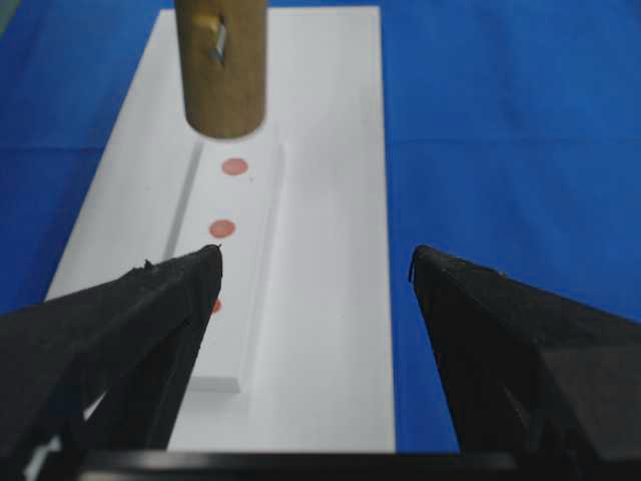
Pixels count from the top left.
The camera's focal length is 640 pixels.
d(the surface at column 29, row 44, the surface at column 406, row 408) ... 52.4 centimetres.
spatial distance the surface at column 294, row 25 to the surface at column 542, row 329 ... 57.8 centimetres.
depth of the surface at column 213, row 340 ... 37.2 centimetres.
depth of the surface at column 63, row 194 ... 49.7 centimetres.
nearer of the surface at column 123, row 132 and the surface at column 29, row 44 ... The surface at column 123, row 132.
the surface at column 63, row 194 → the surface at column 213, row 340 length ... 20.7 centimetres.
